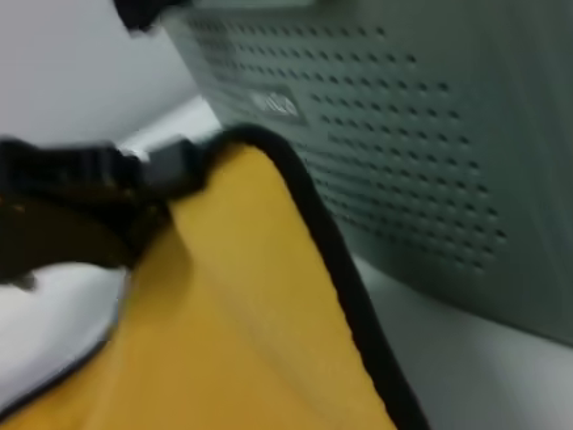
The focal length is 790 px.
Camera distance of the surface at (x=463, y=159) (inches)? roughly 11.0 in
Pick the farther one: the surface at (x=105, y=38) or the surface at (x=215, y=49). the surface at (x=105, y=38)
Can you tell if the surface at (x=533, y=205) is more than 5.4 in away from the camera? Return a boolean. true
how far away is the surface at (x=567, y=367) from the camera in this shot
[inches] roughly 12.1 in
